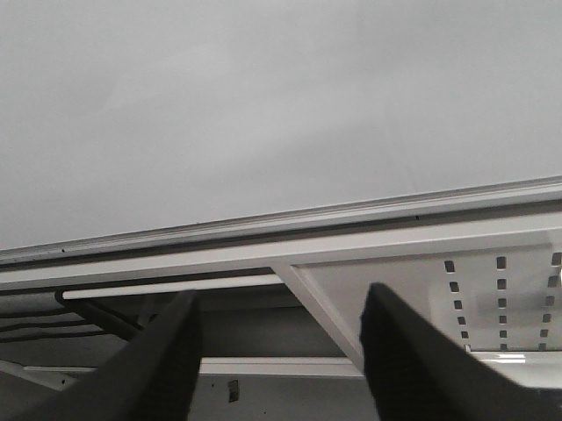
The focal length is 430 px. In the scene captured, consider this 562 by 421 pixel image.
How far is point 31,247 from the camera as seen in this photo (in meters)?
0.417

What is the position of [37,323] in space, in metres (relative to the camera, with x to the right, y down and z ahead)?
(-0.343, 0.169, 0.603)

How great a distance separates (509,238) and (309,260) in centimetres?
15.2

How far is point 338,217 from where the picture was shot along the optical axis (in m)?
0.308

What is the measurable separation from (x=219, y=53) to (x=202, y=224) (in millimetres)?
164

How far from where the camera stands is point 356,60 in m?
0.209

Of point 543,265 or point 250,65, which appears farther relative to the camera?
point 543,265

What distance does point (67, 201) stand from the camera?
342 millimetres

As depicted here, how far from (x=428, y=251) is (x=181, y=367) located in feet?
0.890

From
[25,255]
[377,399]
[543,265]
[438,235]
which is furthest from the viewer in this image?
[25,255]

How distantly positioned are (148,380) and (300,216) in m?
0.248

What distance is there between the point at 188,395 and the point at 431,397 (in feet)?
0.180

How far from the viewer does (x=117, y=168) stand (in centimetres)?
30.1

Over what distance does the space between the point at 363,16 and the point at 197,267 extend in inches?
11.06

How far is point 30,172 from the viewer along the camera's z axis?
12.46 inches

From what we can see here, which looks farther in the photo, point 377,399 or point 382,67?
point 382,67

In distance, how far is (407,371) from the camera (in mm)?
83

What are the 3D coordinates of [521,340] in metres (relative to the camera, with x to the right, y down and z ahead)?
(0.259, 0.153, 0.475)

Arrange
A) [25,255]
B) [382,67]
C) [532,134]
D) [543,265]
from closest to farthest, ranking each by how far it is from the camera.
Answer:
1. [382,67]
2. [532,134]
3. [543,265]
4. [25,255]

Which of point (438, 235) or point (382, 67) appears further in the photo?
point (438, 235)

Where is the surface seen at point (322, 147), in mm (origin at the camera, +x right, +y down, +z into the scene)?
(23, -33, 260)

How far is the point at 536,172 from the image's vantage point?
25.5cm

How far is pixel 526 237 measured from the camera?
30.2cm
